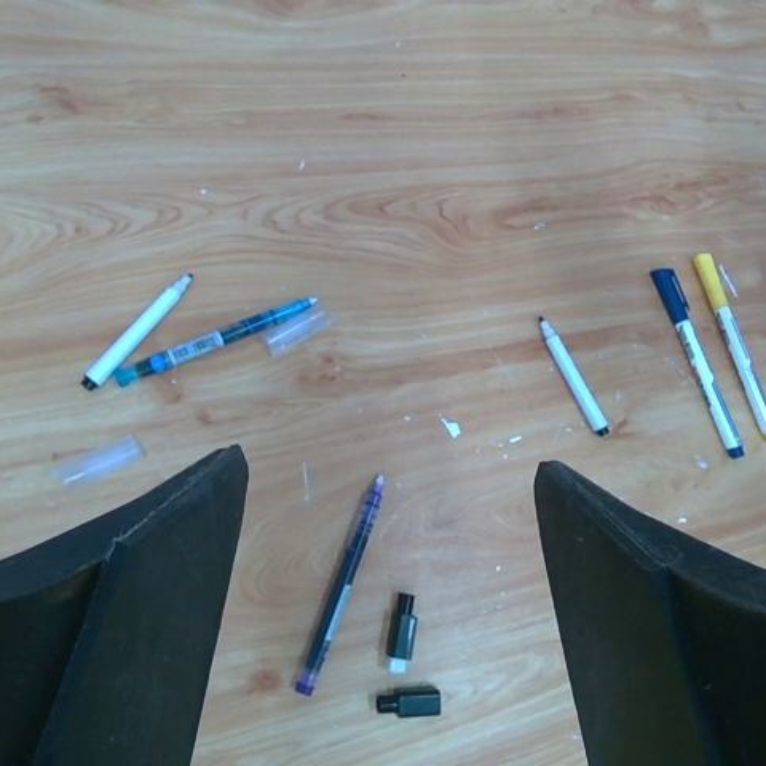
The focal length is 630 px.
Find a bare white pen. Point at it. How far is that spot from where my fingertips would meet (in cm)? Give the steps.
Where the fingertips would meet: at (388, 466), depth ≈ 14.9 cm
Bare white pen: at (573, 375), depth ≈ 40.1 cm
Ahead = object depth - fingertip depth = 40.1 - 14.9 = 25.2 cm
Right of the fingertips ≈ 11.8 cm
Down from the fingertips ≈ -2.7 cm
Straight-line distance = √(ahead² + right² + down²) = √(25.2² + 11.8² + (-2.7)²) = 28.0 cm
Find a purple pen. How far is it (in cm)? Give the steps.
Location: (342, 583)
Opposite edges: (303, 693), (380, 475)
Span in the image = √((380 - 303)² + (693 - 475)²) = 231 px
True span ≈ 12.0 cm
Distance = focal length × true span / span in the image = 630 × 12.0 / 231 = 32.7 cm
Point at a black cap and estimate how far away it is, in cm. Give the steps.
Location: (409, 699)
Opposite edges: (375, 701), (441, 701)
Span in the image = 441 - 375 = 66 px
True span ≈ 3.5 cm
Distance = focal length × true span / span in the image = 630 × 3.5 / 66 = 33.4 cm
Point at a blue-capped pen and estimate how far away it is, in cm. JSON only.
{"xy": [698, 363], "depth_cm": 42.7}
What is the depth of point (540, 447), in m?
0.391
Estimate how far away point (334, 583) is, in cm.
33.9
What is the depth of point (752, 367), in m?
0.439
